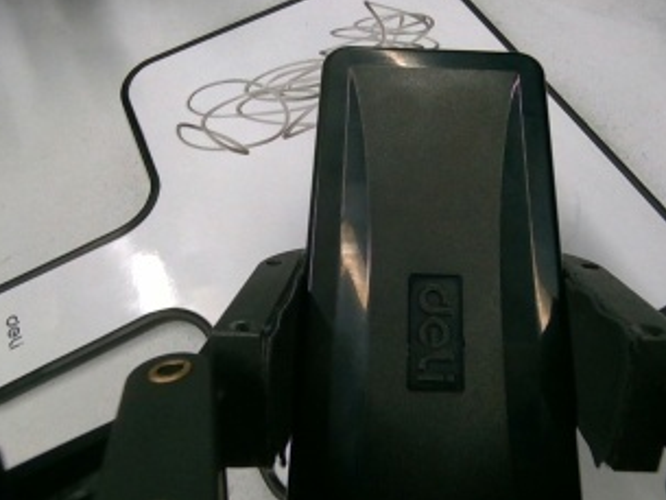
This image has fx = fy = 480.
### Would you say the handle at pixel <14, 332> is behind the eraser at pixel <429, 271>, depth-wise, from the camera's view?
yes

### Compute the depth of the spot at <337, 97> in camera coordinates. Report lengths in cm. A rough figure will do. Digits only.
9

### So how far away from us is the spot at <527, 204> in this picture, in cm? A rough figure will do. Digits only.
8

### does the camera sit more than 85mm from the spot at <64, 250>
yes

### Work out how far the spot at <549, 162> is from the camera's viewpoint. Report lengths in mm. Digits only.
82

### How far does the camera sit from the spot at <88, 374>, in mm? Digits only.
169

